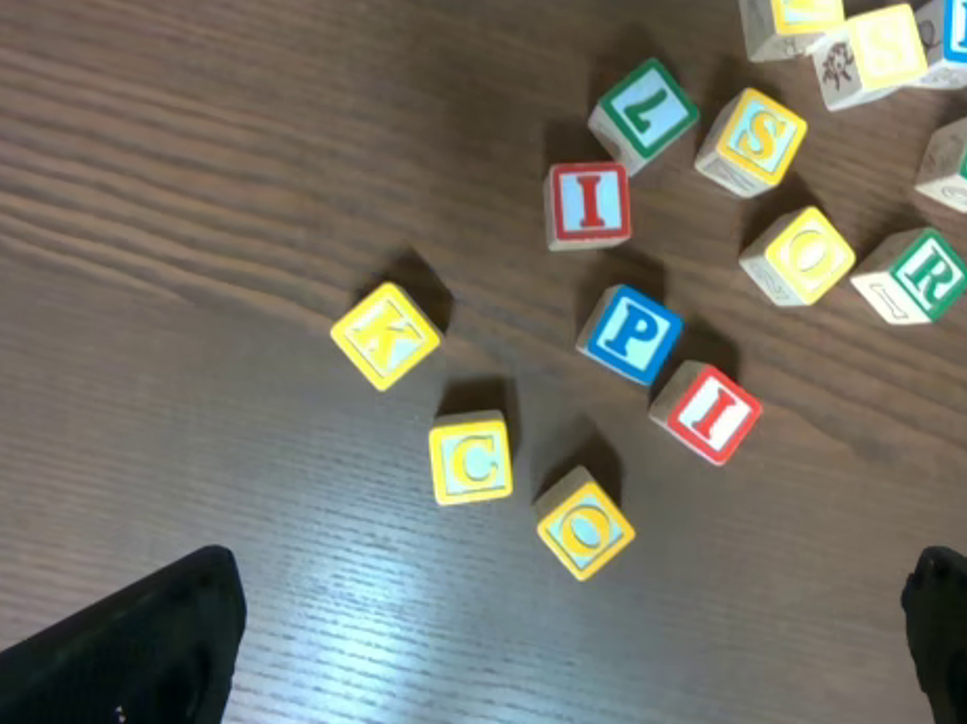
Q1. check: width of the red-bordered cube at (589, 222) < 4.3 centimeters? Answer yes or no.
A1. Yes.

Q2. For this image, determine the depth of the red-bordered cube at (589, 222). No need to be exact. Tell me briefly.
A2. From the lens, the red-bordered cube at (589, 222) is about 26 centimeters away.

